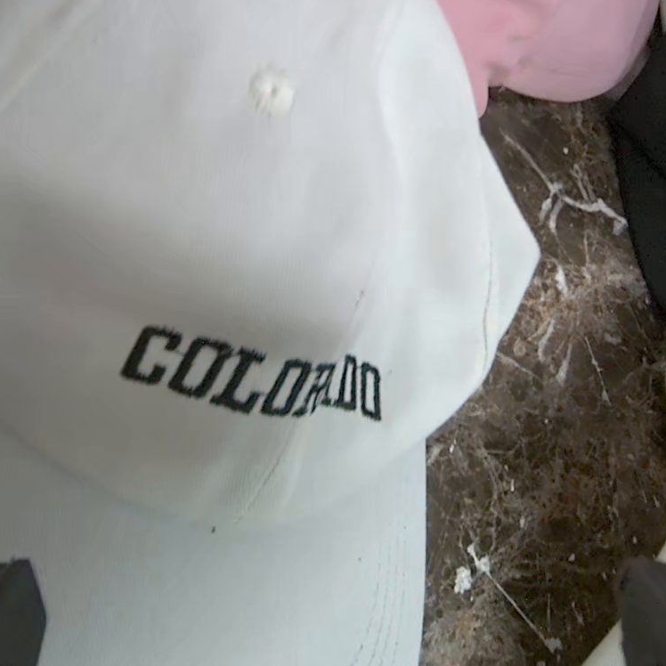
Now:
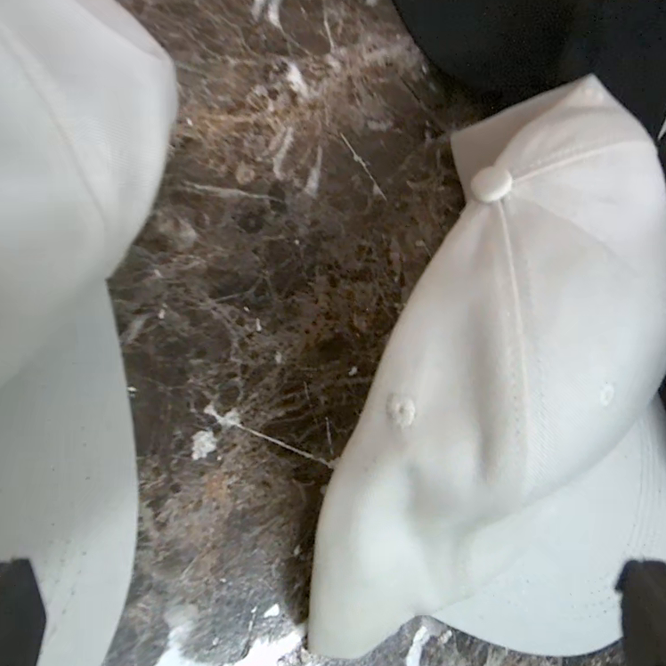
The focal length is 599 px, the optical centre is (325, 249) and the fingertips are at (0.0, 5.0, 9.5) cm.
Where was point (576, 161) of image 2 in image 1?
out of view
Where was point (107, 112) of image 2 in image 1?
[503, 274]
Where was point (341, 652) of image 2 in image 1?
out of view
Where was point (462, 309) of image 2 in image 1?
out of view
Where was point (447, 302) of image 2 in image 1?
out of view
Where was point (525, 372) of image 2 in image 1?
out of view
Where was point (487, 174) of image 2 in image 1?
out of view
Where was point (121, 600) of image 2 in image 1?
out of view
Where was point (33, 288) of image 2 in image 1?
[431, 399]
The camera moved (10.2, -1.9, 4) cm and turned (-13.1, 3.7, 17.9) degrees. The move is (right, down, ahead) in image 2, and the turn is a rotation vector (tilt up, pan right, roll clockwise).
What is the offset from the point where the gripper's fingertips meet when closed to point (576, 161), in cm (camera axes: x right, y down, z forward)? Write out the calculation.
In image 1: out of view, so can't triangulate
Estimated depth ≈ 21.1 cm
Right of the camera ≈ 8.9 cm
Down from the camera ≈ -2.9 cm
From the fingertips = (right, down, depth) − fingertips = (8.9, -2.9, 21.1) − (0.0, 5.0, 9.5) = (8.9, -7.9, 11.6) cm
Would closing now pinch that exact spot? no
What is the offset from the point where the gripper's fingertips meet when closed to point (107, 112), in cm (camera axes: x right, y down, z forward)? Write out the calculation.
In image 1: (503, 274)
Lens distortion: small
Without the rotation = (503, 274) rotated by (13.1, -3.7, -17.9) degrees = (444, 88)
Shift in x = 444 − 107 = 337 px
Pixels from centre = 444 − 325 = 119 px
Depth = (focal length × move right − pixels from centre × move ahead) / shift = (599 × 10.2 − 119 × 4) / 337 = (6109.8 − 476) / 337 = 5633.8 / 337 = 16.7 cm
Right of the camera ≈ -6.1 cm
Down from the camera ≈ -3.6 cm
From the fingertips = (right, down, depth) − fingertips = (-6.1, -3.6, 16.7) − (0.0, 5.0, 9.5) = (-6.1, -8.6, 7.2) cm
Would closing now pinch that exact spot? no
